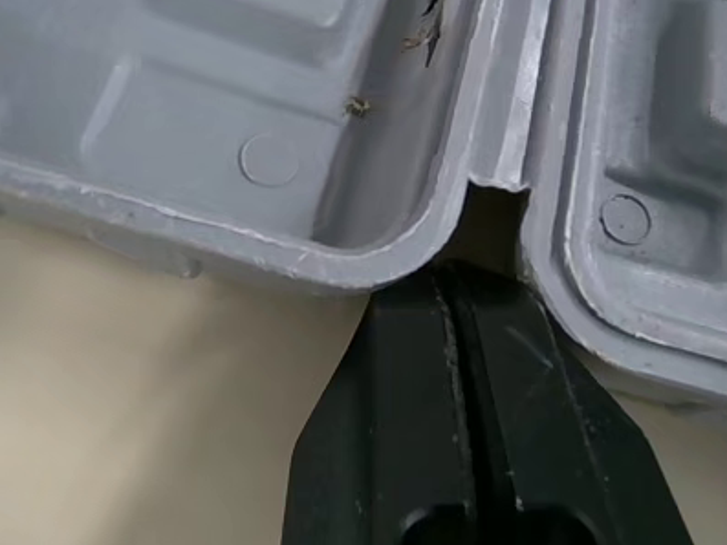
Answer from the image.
Pixel (180, 132) is how far from the camera? I'd say 9.8 centimeters.
Find the distance between pixel (118, 423) and the camera. It's about 9.5 centimeters away.
What is the distance between the camera and pixel (634, 452)? Somewhere near 6.2 centimeters.
What's the camera depth reading for pixel (586, 158)? Estimated at 8.1 centimeters.
the depth at pixel (343, 147)? The camera is 10.0 centimeters from pixel (343, 147).
I'd like the distance from the camera to pixel (691, 229). It's about 10.4 centimeters away.
Please report the distance between the lens and pixel (140, 342). Close to 9.7 centimeters.
